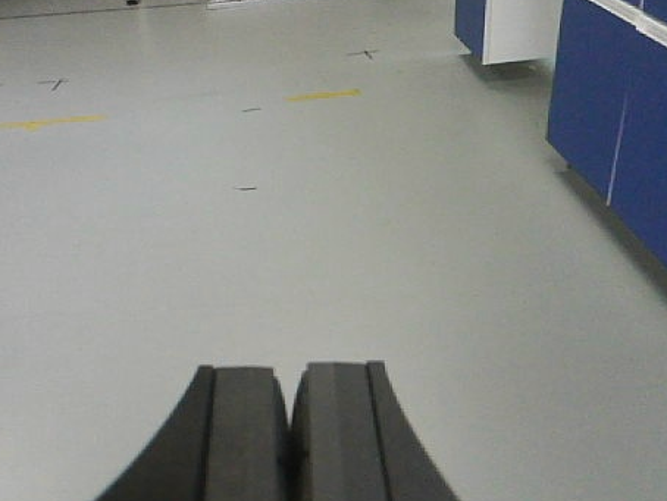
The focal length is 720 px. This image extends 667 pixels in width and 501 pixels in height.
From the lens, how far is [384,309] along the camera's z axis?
1610 millimetres

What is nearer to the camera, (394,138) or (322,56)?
(394,138)

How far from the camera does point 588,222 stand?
6.163 ft

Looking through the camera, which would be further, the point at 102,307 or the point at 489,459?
the point at 102,307

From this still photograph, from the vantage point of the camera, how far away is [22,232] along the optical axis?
6.409ft

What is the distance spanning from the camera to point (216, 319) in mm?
1601

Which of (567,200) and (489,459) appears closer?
(489,459)

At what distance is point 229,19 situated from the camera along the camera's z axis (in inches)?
144.08

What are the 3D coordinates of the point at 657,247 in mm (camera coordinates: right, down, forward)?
(670, -7, 1563)

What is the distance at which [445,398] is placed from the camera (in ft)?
4.522

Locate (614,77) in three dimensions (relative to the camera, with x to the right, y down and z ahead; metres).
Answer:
(0.628, -0.390, 1.670)

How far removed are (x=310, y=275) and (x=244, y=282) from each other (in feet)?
0.518

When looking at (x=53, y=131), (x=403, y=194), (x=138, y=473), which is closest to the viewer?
(x=138, y=473)

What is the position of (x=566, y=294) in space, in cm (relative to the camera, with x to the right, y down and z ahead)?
(50.6, 9.5, 163.0)

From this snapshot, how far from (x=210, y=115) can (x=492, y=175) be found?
106.2 centimetres

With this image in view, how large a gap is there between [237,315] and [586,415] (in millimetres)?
731

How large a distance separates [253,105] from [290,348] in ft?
4.559

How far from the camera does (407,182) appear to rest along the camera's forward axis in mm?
2097

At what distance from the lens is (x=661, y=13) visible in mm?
1445

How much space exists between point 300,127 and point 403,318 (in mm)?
1097

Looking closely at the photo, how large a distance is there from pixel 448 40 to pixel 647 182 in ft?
5.863

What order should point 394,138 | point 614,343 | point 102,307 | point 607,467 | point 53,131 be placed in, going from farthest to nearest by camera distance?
point 53,131 → point 394,138 → point 102,307 → point 614,343 → point 607,467

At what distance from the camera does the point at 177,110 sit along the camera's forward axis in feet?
8.725
